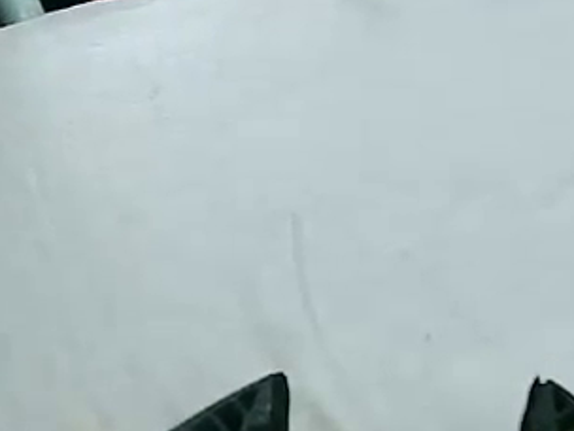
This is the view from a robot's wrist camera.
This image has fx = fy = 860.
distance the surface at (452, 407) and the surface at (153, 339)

About 10.3 centimetres.

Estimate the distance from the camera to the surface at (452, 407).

It's about 26.5 centimetres away.

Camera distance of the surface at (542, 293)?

29.9 centimetres or so.

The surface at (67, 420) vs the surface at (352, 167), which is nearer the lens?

Going with the surface at (67, 420).

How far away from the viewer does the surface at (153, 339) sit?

29.4 centimetres from the camera.

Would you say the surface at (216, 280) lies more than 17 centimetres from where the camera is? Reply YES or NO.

YES

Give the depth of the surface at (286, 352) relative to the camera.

Close to 28.5 centimetres.

